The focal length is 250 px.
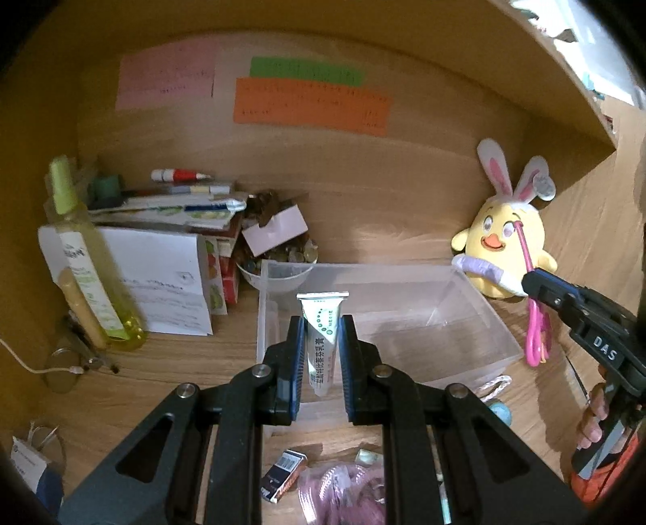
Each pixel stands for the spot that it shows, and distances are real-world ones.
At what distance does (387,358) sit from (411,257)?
236mm

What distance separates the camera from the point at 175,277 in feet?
0.648

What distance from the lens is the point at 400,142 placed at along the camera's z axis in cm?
32.0

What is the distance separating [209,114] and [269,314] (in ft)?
0.828

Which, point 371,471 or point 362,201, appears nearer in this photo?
point 371,471

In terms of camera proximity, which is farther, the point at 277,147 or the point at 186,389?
the point at 277,147

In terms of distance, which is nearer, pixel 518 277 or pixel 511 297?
pixel 518 277

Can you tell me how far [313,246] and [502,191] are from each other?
1.170 ft

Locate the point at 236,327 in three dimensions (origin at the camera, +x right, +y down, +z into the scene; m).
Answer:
(-0.102, 0.078, 0.275)

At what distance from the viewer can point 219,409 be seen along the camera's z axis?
0.202 ft

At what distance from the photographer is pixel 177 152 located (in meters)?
0.263

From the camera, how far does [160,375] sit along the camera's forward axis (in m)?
0.199

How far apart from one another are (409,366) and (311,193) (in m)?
0.260

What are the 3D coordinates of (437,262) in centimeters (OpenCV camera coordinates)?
(23.2, 0.1, 46.1)

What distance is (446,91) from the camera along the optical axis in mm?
277

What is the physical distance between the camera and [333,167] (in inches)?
12.82

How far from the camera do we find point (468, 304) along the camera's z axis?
27.7 cm

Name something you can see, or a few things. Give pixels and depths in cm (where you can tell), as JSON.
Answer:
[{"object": "small white tube", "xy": [321, 335], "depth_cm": 11.9}, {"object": "tall green bottle", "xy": [87, 263]}, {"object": "clear plastic bin", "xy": [477, 318]}]
